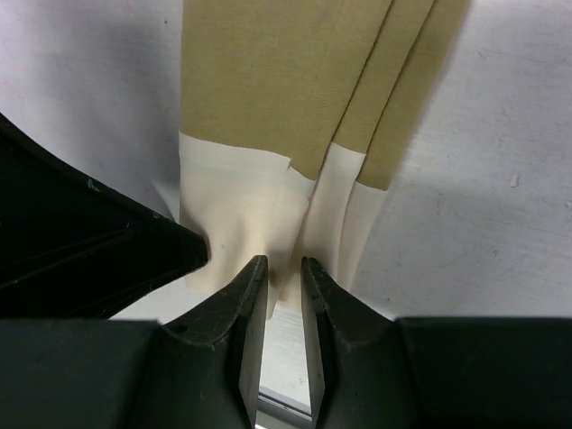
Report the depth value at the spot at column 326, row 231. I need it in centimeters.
I'd estimate 14.0cm.
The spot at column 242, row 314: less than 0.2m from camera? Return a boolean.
True
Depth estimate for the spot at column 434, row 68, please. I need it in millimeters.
It's roughly 104mm from the lens.
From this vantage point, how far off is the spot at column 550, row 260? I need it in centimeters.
It's roughly 11.5cm from the lens.
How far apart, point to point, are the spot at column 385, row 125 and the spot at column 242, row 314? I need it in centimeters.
About 7.5cm apart.
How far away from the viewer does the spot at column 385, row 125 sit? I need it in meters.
Around 0.116m.
